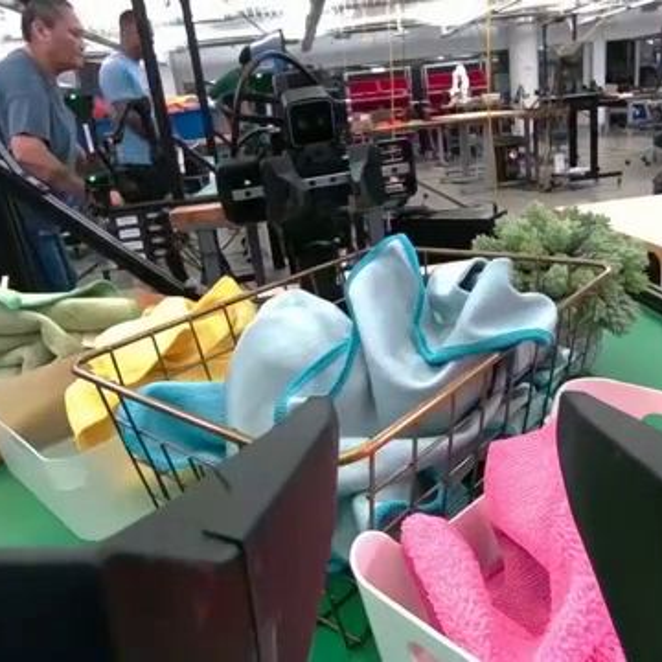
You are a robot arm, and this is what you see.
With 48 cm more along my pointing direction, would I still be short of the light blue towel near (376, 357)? no
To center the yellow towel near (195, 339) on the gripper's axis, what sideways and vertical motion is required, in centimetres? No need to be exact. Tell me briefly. Move 15 cm left and 11 cm down.
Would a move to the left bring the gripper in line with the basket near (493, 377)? no
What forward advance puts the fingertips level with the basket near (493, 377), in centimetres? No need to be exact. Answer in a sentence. The approach-axis offset between the TCP and the basket near (493, 377) is 18 cm.
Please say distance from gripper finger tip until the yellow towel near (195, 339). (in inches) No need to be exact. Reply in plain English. Straight-line range from the fingertips to the yellow towel near (195, 339): 14 in.
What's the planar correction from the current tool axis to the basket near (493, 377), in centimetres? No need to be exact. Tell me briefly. Move the gripper 4 cm right and 7 cm down.
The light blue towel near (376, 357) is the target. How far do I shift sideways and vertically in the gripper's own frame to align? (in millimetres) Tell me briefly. Go 17 mm left and 72 mm down.
